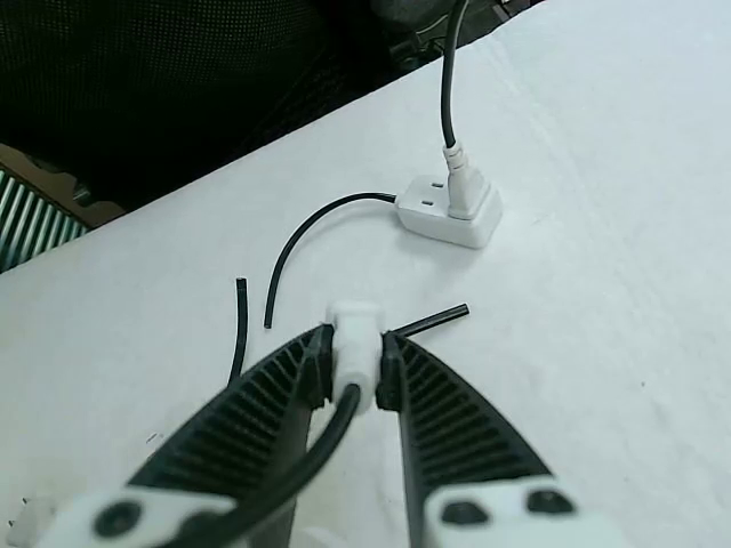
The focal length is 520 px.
distance camera to point <38, 201>: 94.6 centimetres
point <725, 123> distance to camera: 23.8 centimetres
camera depth of point <572, 240>: 24.2 centimetres
closer: point <287, 403> or point <385, 174>: point <287, 403>
further back: point <187, 40> or point <391, 142>: point <187, 40>
